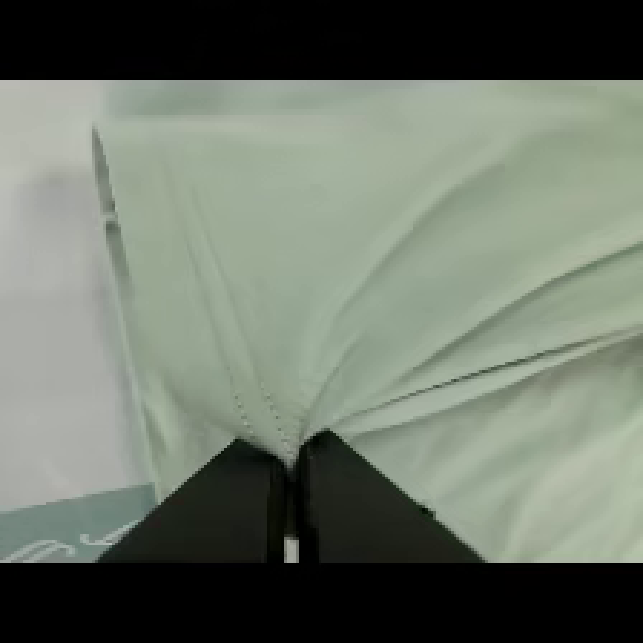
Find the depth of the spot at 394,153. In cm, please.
26.0 cm
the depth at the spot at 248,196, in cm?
24.4 cm
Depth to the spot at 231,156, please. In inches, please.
9.4 in
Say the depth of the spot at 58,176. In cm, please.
21.7 cm
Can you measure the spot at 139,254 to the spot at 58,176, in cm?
3.5 cm
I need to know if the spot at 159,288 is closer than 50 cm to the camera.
yep
